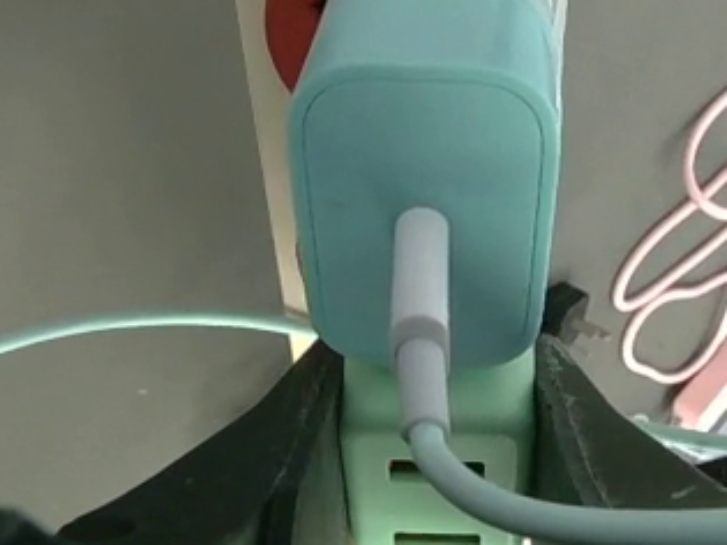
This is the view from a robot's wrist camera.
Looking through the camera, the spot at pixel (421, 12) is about 95 mm away.
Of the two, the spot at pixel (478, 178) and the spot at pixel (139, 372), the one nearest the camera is the spot at pixel (478, 178).
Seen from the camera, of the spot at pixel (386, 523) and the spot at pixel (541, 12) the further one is the spot at pixel (386, 523).
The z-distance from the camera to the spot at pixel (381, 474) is 122 mm.
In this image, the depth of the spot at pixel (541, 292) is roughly 102 mm.
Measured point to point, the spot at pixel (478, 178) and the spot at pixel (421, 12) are 19 mm apart.
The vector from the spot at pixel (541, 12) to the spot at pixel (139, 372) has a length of 260 mm.
